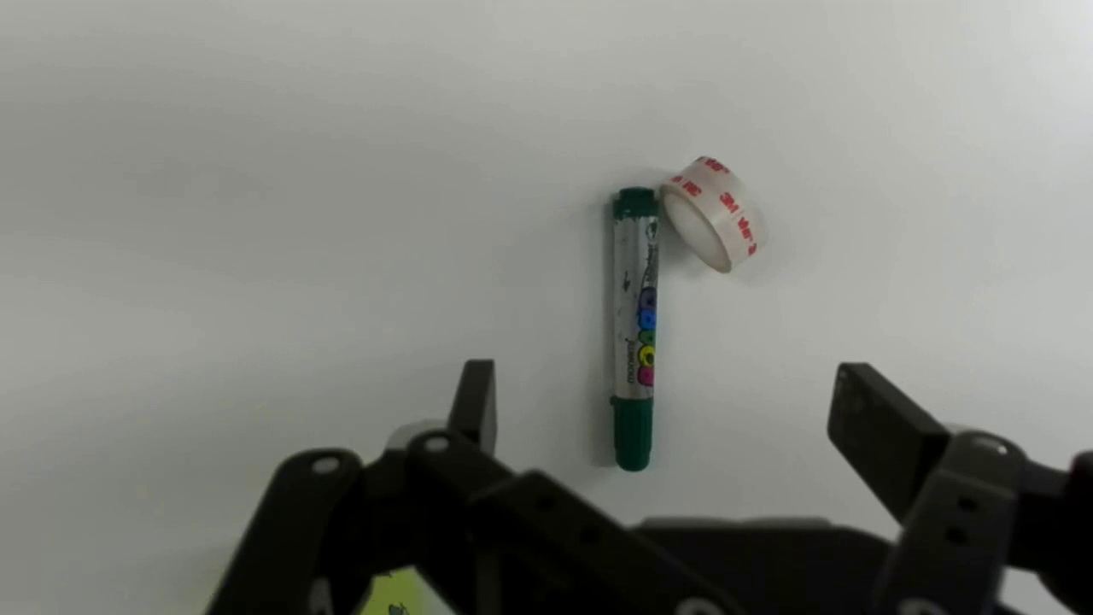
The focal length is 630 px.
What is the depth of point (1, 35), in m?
0.223
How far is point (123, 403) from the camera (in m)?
0.248
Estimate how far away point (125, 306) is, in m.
0.242
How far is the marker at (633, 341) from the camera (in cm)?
26.7
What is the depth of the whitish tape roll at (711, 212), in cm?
23.9
